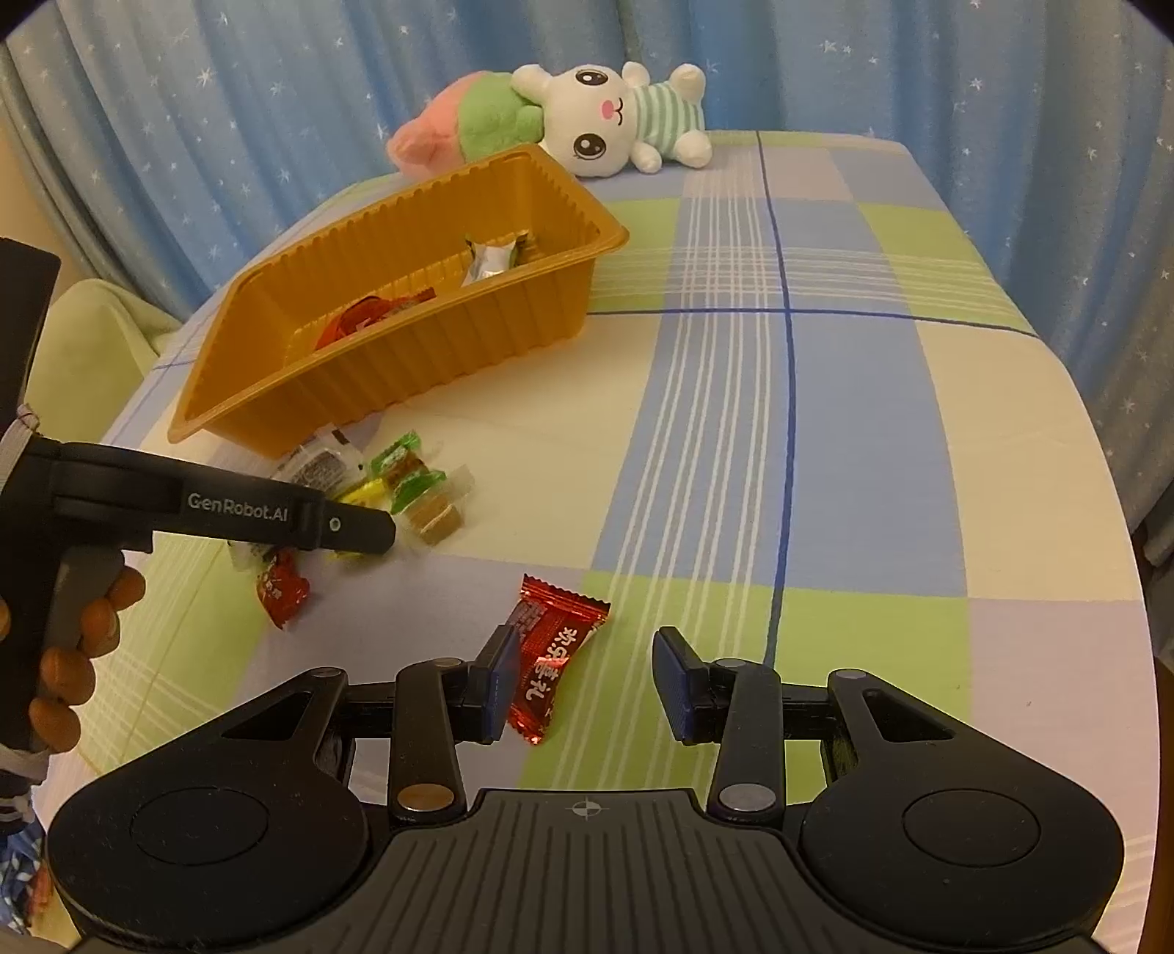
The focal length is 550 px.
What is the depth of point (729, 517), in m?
0.214
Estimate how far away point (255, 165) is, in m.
0.730
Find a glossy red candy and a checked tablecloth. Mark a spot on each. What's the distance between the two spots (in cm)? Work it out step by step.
Glossy red candy: pixel (555, 646), depth: about 18.4 cm
Checked tablecloth: pixel (843, 439), depth: about 22.4 cm
Offset across the image: about 14.7 cm
Depth offset = 22.4 - 18.4 = 4.0 cm
Total distance = sqrt(offset across the image^2 + depth offset^2) = sqrt(14.7^2 + 4.0^2) = 15.2 cm
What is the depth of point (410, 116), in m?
0.649
